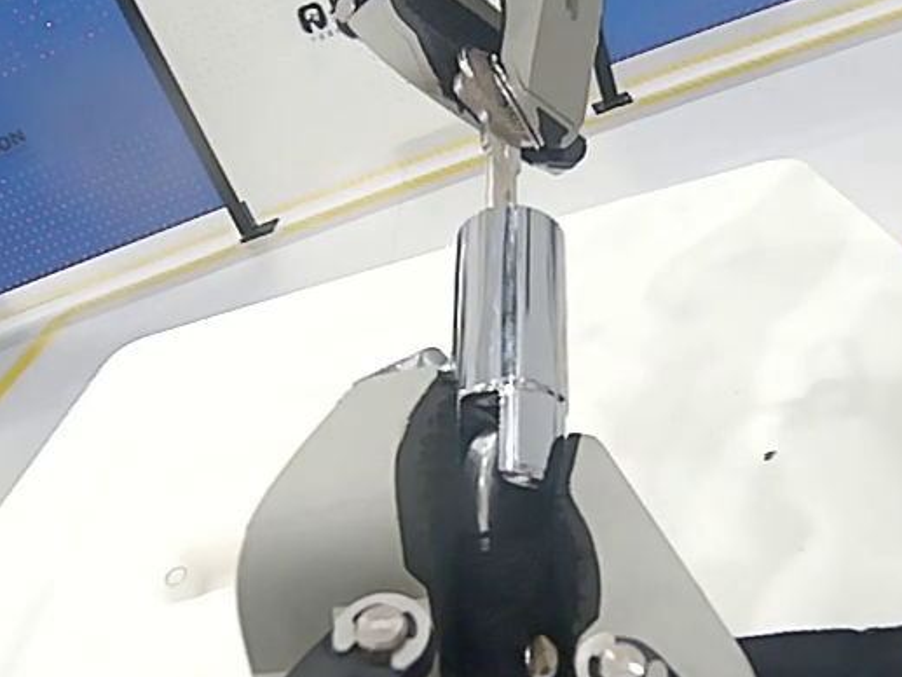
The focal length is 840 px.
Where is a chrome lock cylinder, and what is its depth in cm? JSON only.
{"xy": [508, 294], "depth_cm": 13.1}
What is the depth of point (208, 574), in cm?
37.6
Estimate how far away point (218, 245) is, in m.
3.262
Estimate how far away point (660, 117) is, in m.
2.675
